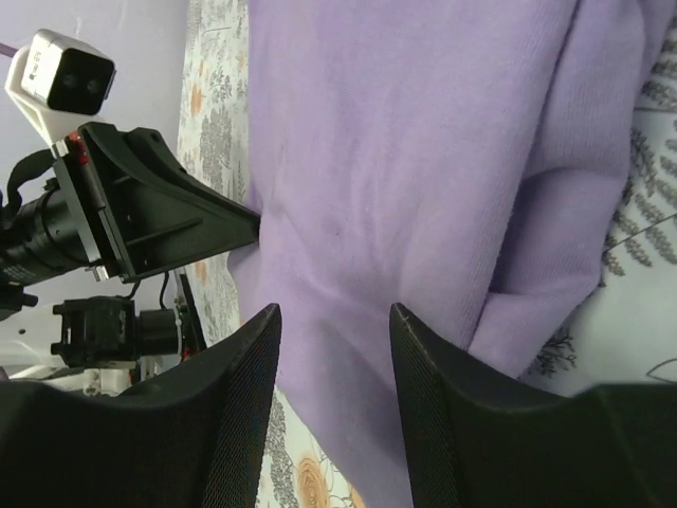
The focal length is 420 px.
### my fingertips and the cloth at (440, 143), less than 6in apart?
yes

